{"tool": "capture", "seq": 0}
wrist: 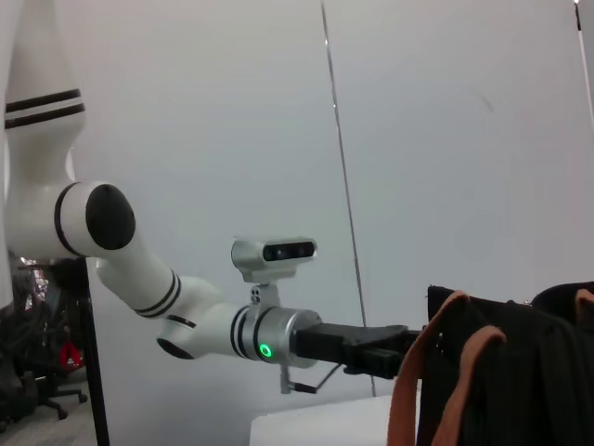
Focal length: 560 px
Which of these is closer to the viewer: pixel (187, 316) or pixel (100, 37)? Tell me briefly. For pixel (187, 316) versus pixel (100, 37), closer to the camera is pixel (187, 316).
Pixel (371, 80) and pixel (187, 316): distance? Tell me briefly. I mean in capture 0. The 3D distance between pixel (371, 80) and pixel (187, 316) comes to 0.503 meters.
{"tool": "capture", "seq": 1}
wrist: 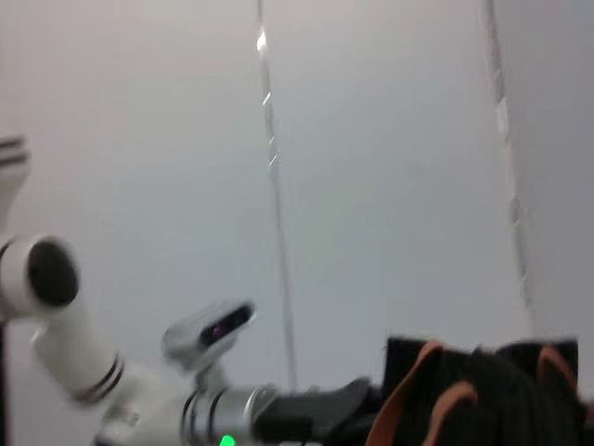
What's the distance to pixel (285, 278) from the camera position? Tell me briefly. The z-distance from the camera to pixel (285, 278) is 0.942 meters.
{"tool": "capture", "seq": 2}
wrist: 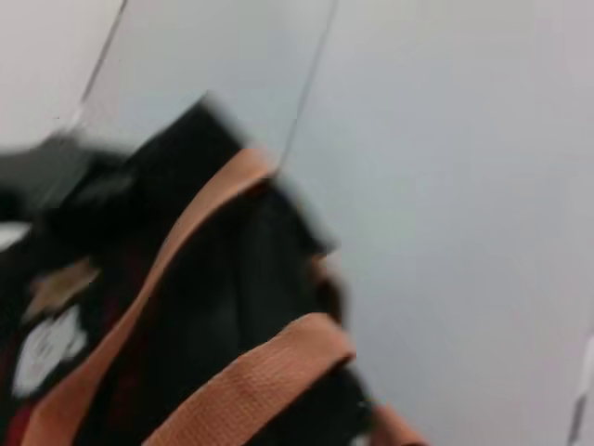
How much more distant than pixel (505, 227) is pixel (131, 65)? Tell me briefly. Measured from the camera, pixel (131, 65) sits behind pixel (505, 227) by 0.344 meters.
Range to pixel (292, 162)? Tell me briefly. The depth of pixel (292, 162) is 0.763 meters.
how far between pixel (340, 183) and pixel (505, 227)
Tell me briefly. The direct distance between pixel (340, 183) and pixel (505, 227) works out to 0.211 meters.
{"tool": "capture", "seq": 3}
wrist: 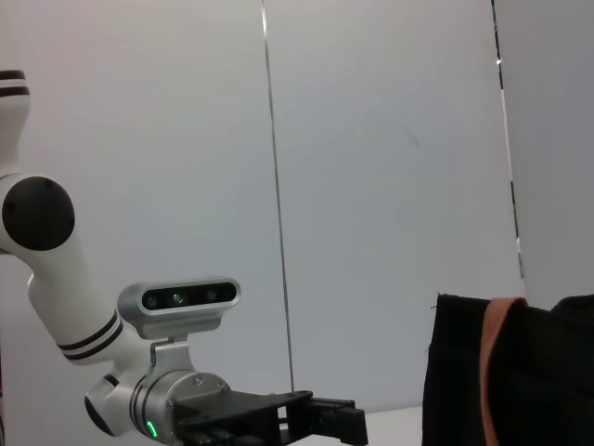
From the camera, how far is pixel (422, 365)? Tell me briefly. Looking through the camera, pixel (422, 365) is about 0.963 meters away.
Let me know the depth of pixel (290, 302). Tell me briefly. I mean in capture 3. The range from the camera to pixel (290, 302) is 0.926 meters.
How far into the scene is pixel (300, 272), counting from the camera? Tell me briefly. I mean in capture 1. Pixel (300, 272) appears at a camera distance of 0.947 meters.
